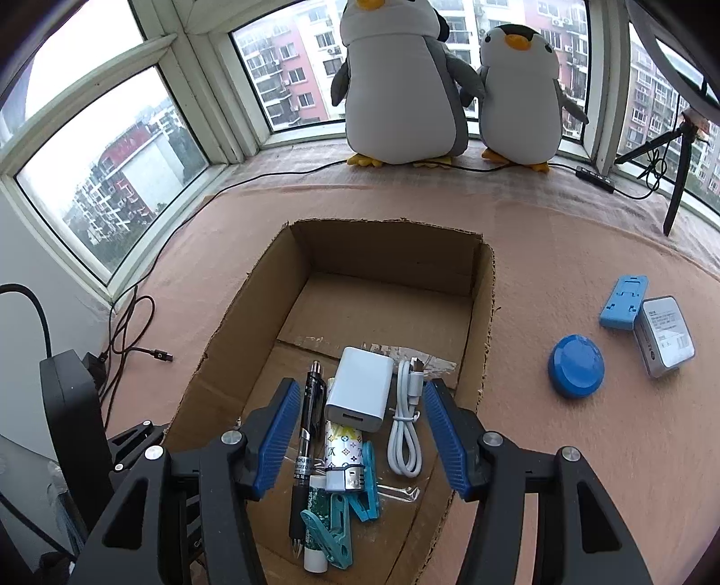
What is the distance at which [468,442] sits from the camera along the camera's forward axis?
7.5 cm

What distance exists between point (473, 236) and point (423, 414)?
0.13 metres

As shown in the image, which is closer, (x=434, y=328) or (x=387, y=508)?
(x=387, y=508)

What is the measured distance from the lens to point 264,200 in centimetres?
38.8

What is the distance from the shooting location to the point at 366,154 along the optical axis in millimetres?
360

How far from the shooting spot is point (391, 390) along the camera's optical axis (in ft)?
0.59

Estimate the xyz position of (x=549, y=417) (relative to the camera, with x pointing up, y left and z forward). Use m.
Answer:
(-0.076, -0.135, 0.157)

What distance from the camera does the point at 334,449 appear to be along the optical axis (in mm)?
153

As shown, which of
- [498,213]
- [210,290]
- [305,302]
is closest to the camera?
[305,302]

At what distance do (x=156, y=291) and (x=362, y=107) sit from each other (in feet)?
1.30

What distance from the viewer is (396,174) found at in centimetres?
35.0

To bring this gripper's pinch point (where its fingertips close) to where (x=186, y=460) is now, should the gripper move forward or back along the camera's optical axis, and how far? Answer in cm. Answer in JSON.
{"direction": "back", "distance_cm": 6.4}

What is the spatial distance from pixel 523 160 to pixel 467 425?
0.39 metres

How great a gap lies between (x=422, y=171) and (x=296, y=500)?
39.3 cm

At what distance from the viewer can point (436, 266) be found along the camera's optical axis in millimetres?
208

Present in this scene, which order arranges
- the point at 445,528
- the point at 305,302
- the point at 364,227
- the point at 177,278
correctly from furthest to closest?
the point at 177,278 → the point at 305,302 → the point at 364,227 → the point at 445,528

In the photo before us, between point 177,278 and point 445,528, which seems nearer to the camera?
point 445,528

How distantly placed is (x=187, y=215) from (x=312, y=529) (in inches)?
21.45

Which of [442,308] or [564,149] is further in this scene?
[564,149]

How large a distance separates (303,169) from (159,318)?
0.33 metres

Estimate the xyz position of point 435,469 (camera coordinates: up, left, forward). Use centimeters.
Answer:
(-10.0, -4.7, 15.3)

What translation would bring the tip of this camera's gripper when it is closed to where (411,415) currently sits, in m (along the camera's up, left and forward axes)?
(-0.029, -0.030, 0.038)

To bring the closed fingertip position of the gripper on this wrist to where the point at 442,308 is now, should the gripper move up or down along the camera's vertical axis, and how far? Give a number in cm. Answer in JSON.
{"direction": "up", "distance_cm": 4.0}

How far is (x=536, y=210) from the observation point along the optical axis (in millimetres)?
263

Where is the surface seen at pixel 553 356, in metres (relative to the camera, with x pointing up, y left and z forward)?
(-0.033, -0.143, 0.171)

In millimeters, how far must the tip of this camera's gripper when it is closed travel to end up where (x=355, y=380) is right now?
39

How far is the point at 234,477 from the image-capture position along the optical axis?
63 millimetres
